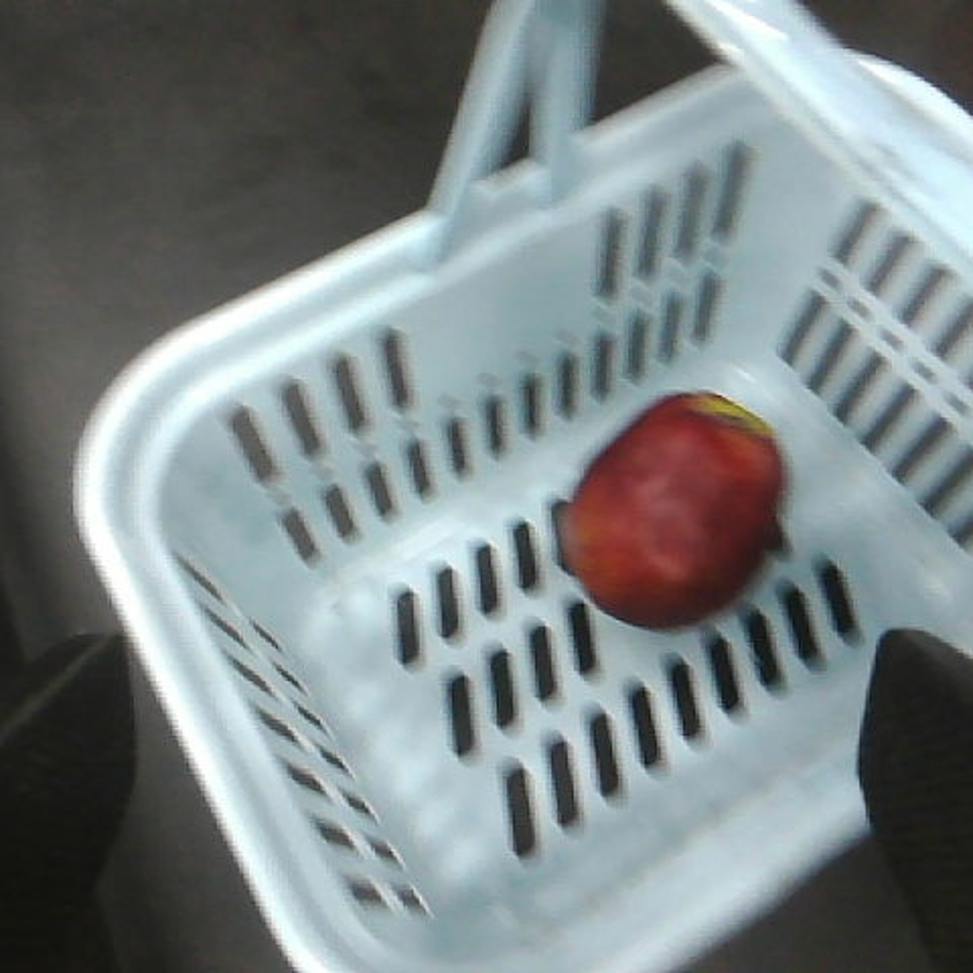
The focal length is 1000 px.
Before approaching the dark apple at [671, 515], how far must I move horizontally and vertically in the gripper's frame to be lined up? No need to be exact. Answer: The alignment correction needed for the dark apple at [671, 515] in the gripper's frame is 6 cm right and 7 cm down.
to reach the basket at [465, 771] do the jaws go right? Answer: no
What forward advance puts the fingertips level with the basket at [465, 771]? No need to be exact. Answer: 20 cm from the fingertips.
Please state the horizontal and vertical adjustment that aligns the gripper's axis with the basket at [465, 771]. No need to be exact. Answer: In gripper coordinates, pointing the fingers straight at the basket at [465, 771] calls for a shift of 1 cm left and 17 cm down.
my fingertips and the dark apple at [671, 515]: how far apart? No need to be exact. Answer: The fingertips are 22 cm from the dark apple at [671, 515].
